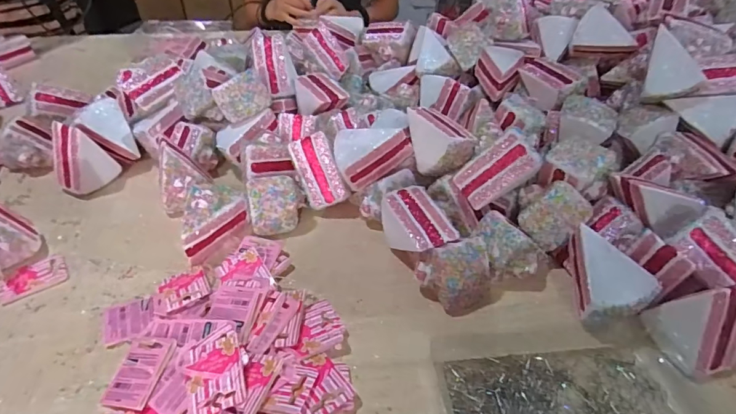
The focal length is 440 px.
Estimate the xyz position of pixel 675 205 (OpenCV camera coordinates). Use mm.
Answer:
(323, -2, 457)

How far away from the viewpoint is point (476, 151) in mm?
513

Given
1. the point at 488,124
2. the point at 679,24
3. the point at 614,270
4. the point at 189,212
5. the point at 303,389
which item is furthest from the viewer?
the point at 679,24

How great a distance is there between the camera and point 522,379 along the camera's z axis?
38.1cm

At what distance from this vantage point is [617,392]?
0.379m

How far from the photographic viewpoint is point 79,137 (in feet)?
1.836

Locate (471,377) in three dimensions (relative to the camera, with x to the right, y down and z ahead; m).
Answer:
(0.091, 0.150, 0.383)

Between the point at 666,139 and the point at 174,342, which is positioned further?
the point at 666,139

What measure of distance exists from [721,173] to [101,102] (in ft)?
2.604

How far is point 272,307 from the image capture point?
0.416 meters

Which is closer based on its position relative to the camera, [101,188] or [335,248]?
[335,248]

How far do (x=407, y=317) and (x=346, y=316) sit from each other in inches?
2.40

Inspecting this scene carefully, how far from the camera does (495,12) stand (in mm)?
747

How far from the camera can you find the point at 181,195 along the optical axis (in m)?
0.535

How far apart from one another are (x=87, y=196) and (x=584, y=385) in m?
0.630

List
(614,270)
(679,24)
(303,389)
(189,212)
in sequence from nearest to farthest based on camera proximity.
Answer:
(303,389)
(614,270)
(189,212)
(679,24)

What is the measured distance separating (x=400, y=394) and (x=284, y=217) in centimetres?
24.4

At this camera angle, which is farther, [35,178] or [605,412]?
[35,178]

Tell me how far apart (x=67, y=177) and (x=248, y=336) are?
38.0cm

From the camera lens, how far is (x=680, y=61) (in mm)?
563

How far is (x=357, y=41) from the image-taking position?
89.0cm

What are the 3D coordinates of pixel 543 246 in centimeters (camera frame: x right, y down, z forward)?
(19.7, 4.4, 48.9)

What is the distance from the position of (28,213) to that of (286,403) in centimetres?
45.1
